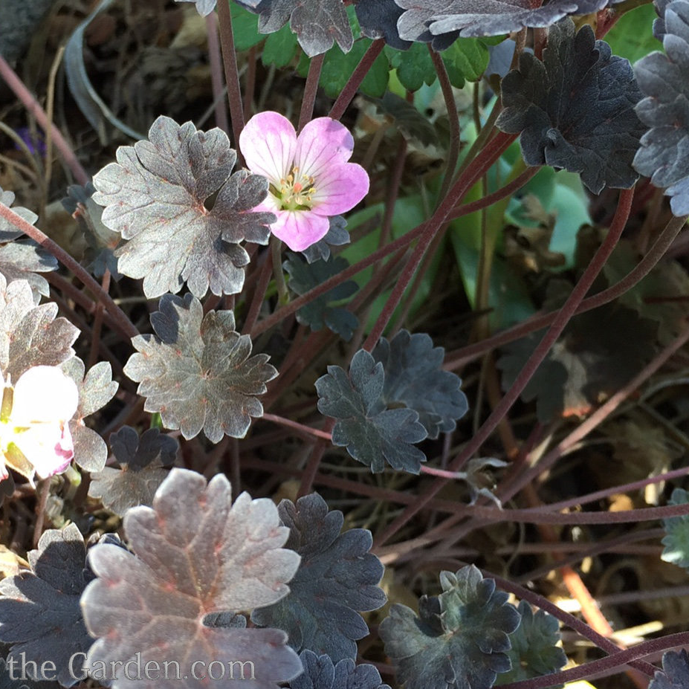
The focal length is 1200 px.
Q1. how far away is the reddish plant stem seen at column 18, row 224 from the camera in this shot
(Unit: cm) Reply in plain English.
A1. The reddish plant stem seen at column 18, row 224 lies at roughly 25.4 cm from the camera.

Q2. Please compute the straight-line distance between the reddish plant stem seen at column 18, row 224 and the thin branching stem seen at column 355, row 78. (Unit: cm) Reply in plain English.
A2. The estimated distance from the thin branching stem seen at column 355, row 78 to the reddish plant stem seen at column 18, row 224 is 7.7 cm.

